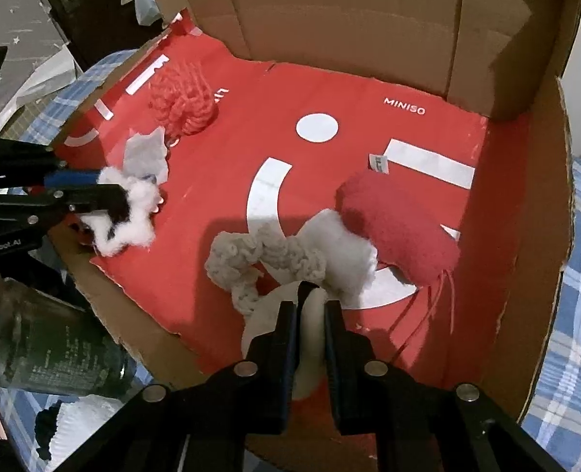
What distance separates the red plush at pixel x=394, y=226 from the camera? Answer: 13.6 cm or so.
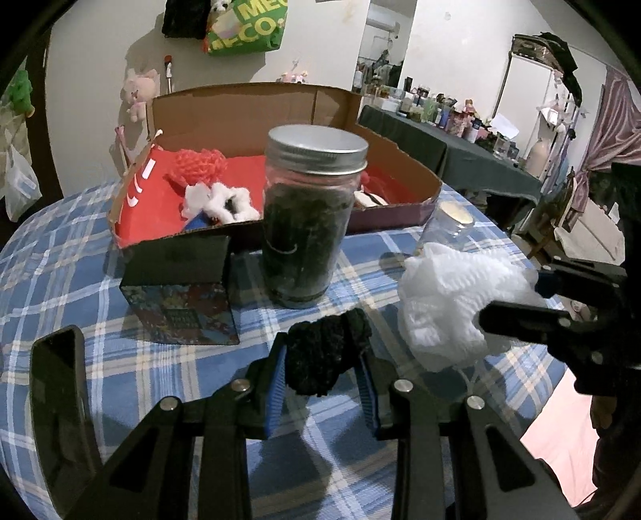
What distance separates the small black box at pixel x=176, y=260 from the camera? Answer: 12.3 cm or so.
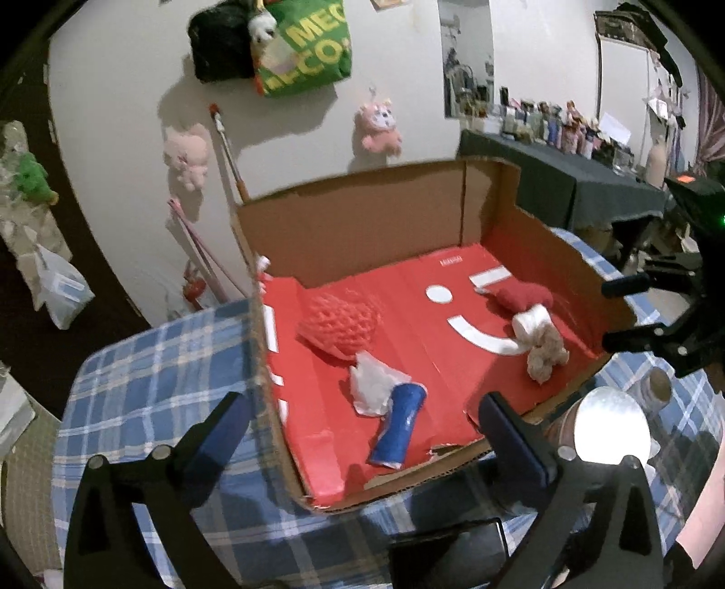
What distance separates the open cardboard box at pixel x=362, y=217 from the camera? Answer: 31.2 cm or so.
